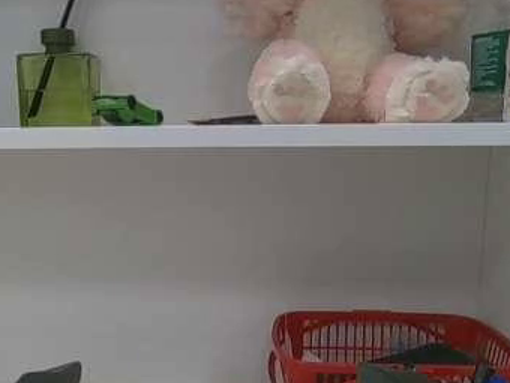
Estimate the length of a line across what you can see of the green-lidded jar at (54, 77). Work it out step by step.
Actual size ≈ 9.7 cm
Endpoints: (18, 78), (99, 76)
Apparent size = √((99 - 18)² + (78 - 76)²) = 81 px
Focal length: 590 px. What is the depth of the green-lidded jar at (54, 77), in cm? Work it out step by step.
Depth = focal length × actual size / apparent size = 590 × 9.7 / 81 = 70.7 cm
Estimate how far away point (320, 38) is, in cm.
57.6
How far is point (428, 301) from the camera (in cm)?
73.8
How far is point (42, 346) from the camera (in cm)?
80.2
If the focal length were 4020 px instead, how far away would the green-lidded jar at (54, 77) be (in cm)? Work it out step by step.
Depth = focal length × actual size / apparent size = 4020 × 9.7 / 81 = 481.4 cm
